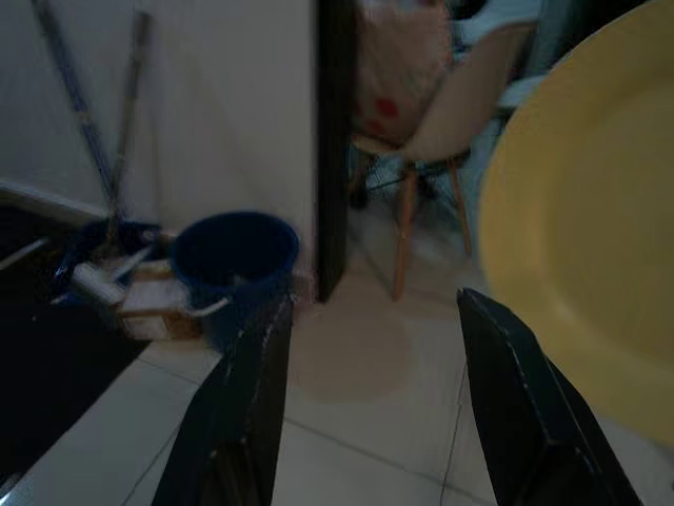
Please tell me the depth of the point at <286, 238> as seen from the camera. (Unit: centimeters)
100.9cm.
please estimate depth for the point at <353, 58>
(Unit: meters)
0.906m.
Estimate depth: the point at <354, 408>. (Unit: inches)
37.0in.
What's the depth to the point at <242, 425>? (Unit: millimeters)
69mm.
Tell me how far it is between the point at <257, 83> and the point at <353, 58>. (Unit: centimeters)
20.9cm.
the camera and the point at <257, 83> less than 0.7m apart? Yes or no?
No.
